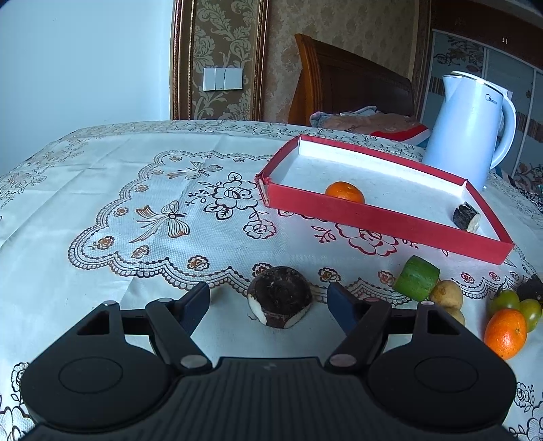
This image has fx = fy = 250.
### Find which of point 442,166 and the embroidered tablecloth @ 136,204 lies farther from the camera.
point 442,166

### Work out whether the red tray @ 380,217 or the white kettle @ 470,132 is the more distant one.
white kettle

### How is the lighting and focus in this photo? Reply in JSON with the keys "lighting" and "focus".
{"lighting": "bright enough to see everything clearly", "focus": "mostly sharp"}

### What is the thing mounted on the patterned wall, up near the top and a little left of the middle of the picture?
It looks like a white panel of light switches.

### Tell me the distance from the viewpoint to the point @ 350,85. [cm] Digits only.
126.9

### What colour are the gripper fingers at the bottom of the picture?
Black

